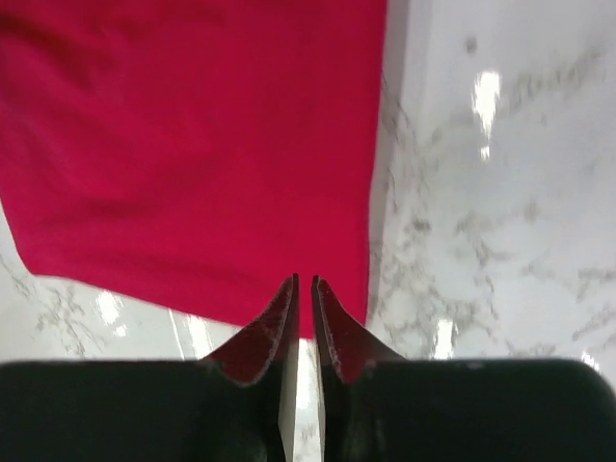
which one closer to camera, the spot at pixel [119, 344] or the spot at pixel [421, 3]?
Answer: The spot at pixel [421, 3] is closer.
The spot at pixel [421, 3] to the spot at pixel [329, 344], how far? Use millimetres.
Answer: It comes to 135 mm.
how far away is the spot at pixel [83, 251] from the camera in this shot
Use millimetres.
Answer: 251 mm from the camera.
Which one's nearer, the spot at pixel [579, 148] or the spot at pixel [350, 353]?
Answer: The spot at pixel [350, 353] is the nearer one.
